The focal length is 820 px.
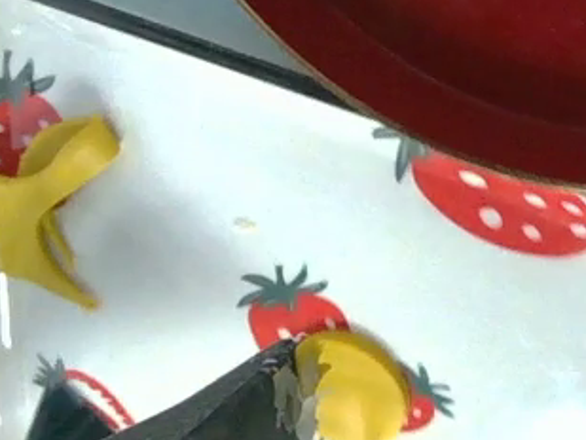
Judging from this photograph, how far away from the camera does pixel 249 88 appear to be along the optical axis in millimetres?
300

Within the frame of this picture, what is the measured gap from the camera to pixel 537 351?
0.286 metres

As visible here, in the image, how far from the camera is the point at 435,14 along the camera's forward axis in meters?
0.255

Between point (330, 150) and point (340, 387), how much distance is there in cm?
9.8

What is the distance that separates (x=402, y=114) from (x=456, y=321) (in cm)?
8.8

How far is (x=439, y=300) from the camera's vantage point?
29.8cm

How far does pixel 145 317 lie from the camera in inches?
14.78

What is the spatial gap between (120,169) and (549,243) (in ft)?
0.566

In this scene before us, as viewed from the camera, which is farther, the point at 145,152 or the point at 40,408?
the point at 40,408

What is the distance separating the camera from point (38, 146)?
352 millimetres

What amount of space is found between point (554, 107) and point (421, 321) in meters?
0.100

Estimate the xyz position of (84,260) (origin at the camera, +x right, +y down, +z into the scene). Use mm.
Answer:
(-85, 18, 377)

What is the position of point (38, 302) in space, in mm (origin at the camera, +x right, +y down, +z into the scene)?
(-111, 38, 403)

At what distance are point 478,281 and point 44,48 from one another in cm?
18.4

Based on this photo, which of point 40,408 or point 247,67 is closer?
point 247,67

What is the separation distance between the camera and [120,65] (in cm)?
32.4

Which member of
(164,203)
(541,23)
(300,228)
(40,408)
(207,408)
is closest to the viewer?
(207,408)

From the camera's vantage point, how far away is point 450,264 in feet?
0.949

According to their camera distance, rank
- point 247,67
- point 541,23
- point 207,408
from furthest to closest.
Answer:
1. point 247,67
2. point 541,23
3. point 207,408

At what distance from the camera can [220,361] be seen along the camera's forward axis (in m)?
0.365

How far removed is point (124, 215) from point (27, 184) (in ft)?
0.125

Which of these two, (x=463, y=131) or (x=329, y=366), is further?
(x=329, y=366)

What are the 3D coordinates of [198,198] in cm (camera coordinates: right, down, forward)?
(-3.4, -0.8, 33.3)
